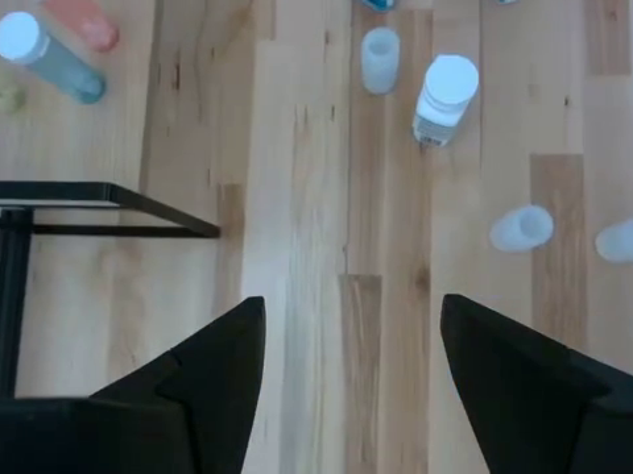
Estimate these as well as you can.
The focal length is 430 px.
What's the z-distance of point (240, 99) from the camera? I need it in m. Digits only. 0.431
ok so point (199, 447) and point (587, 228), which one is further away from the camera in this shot point (587, 228)
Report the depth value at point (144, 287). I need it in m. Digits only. 0.418
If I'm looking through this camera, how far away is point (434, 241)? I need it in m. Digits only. 0.392
